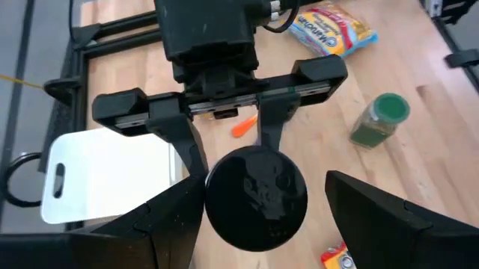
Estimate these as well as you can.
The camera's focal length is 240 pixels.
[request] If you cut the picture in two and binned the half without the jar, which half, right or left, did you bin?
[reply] left
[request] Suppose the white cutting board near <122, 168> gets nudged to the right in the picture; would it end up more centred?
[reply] yes
